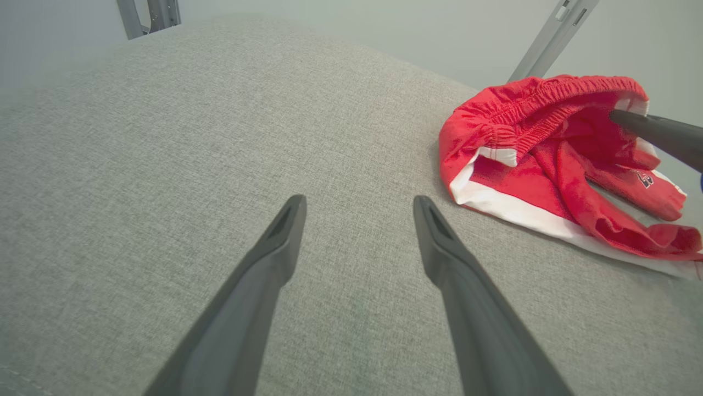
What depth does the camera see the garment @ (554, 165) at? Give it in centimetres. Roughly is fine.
23 cm.

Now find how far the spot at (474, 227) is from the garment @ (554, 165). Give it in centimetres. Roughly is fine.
11 cm.

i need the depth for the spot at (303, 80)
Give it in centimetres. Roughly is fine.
26 cm.

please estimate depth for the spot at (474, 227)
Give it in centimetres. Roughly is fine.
19 cm.

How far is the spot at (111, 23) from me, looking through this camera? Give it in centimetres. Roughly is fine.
57 cm.

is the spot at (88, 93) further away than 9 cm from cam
Yes.

